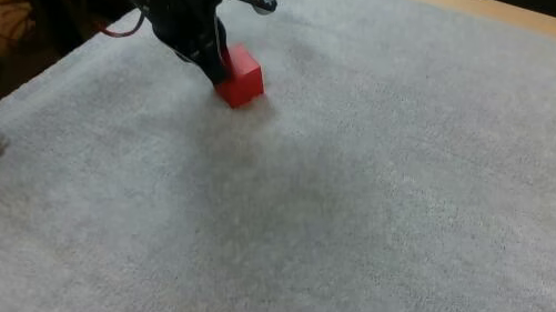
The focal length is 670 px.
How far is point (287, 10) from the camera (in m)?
0.79
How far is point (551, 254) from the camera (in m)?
0.53
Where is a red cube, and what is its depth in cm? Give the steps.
Position in the image: (241, 74)
Edge pixels: (218, 95), (256, 61)
Apparent span = sqrt((256 - 218)^2 + (95 - 61)^2) = 51 px
Physical span ≈ 5.2 cm
Depth = focal length * physical span / apparent span = 670 * 5.2 / 51 = 68.3 cm
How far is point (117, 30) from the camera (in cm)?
80.4
